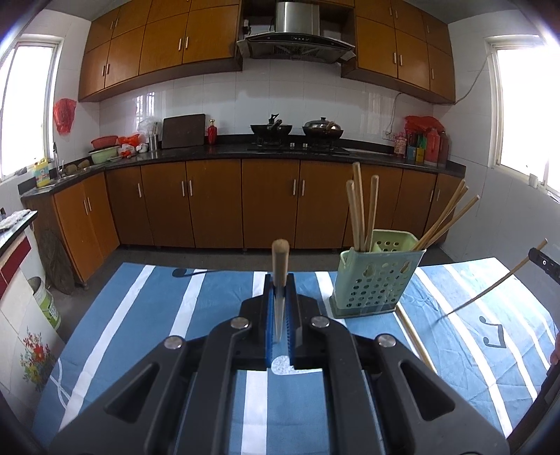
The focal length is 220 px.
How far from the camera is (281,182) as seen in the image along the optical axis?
4.608 feet

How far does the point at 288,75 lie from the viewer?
61.03 inches

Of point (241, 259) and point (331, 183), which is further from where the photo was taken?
point (241, 259)

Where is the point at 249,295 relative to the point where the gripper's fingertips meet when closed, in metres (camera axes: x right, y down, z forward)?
(-0.057, 0.091, 0.261)

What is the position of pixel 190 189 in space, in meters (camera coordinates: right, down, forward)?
(-0.614, -0.268, 1.383)

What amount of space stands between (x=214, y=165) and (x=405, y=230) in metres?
1.590

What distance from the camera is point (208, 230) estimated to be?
1.537m

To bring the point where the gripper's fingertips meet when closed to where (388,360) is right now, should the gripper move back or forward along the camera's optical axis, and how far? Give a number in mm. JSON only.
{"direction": "back", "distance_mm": 78}

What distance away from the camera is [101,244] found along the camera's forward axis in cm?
126.7

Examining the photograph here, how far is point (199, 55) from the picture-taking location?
112.0cm

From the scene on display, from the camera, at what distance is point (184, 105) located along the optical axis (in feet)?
5.266

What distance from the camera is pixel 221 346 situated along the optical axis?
2.47 inches

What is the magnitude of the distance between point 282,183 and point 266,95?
90.6 cm

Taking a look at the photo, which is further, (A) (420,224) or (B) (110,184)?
(A) (420,224)

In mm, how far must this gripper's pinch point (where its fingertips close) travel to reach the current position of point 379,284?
250

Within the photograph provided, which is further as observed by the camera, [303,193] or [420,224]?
[420,224]

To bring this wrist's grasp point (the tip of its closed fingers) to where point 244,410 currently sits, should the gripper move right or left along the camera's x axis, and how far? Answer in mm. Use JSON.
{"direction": "left", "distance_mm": 43}

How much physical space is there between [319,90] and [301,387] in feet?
6.676

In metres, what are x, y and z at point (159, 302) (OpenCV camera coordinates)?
(-0.227, 0.140, 0.346)

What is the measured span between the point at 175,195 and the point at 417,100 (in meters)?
2.472

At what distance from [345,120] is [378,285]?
1.852m

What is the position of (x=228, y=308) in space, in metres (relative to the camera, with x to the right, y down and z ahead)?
(-0.091, 0.142, 0.358)

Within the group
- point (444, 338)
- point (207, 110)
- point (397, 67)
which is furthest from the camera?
point (207, 110)

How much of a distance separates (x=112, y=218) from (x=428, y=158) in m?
2.853

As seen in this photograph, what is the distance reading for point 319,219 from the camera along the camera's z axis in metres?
1.543

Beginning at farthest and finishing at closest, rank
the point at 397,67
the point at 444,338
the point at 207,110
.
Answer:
the point at 207,110 > the point at 397,67 > the point at 444,338

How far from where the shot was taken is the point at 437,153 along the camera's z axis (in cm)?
149.5
